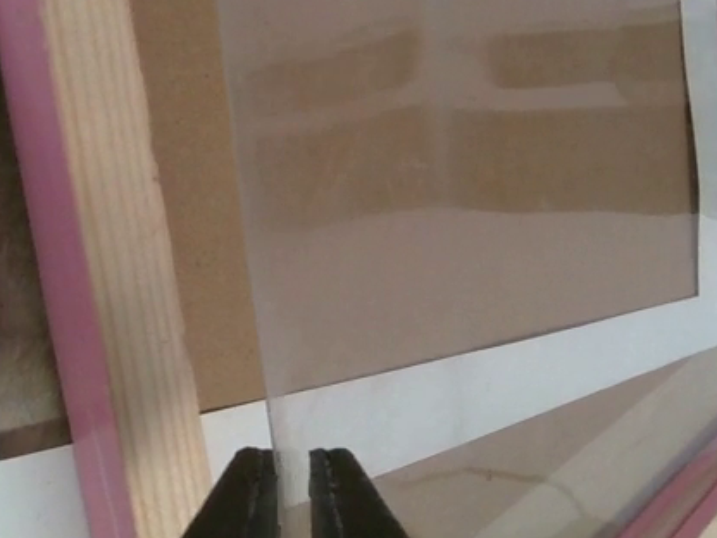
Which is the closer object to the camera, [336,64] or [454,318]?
[336,64]

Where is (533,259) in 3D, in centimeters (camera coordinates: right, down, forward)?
(5.6, -0.3, 22.5)

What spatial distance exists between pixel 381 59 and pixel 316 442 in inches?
3.84

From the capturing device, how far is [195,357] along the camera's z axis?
0.134 m

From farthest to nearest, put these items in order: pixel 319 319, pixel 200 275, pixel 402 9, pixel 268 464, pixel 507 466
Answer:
pixel 507 466 → pixel 402 9 → pixel 319 319 → pixel 200 275 → pixel 268 464

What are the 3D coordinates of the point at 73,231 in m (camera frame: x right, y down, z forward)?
(-0.045, -0.006, 0.103)

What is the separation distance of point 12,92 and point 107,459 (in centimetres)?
6.5

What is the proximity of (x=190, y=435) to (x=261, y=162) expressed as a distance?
61 millimetres

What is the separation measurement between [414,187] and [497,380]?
0.066 m

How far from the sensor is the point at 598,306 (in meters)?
0.255

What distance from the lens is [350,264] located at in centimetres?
16.6

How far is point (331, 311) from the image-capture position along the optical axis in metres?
0.161

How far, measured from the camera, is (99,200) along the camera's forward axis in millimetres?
103

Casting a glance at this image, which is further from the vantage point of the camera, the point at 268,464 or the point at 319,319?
the point at 319,319

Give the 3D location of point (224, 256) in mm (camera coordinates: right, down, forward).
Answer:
(-28, -3, 139)

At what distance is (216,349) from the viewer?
13.8cm

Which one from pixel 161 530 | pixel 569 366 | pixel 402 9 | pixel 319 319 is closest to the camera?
pixel 161 530

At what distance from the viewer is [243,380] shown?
143 millimetres

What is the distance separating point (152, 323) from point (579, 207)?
0.592 ft

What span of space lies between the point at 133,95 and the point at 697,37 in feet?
1.021

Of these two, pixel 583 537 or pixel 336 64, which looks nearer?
pixel 336 64

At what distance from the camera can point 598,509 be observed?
0.833 ft

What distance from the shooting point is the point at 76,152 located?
0.100 meters
